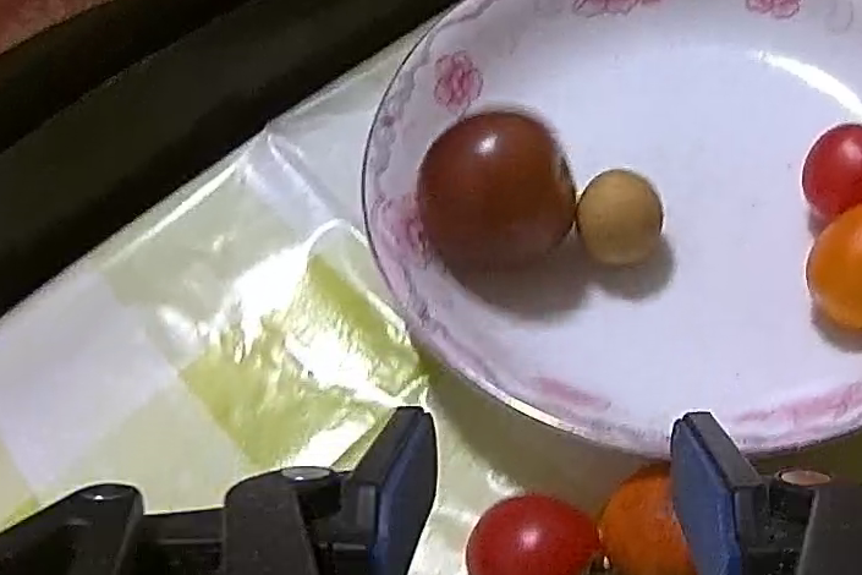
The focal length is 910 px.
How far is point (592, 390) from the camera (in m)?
0.22
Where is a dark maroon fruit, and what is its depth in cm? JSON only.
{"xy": [497, 193], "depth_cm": 22.9}
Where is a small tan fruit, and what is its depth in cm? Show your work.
Location: (619, 215)
Endpoints: (619, 169), (619, 268)
Span in the image = 268 - 169 = 99 px
Real span ≈ 2.7 cm
Depth = focal length × real span / span in the image = 910 × 2.7 / 99 = 24.8 cm
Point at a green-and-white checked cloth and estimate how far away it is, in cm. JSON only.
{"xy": [154, 338], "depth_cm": 25.0}
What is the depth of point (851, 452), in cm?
22.0
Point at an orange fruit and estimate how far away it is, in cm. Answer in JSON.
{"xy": [649, 540], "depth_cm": 18.7}
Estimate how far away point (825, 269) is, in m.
0.22
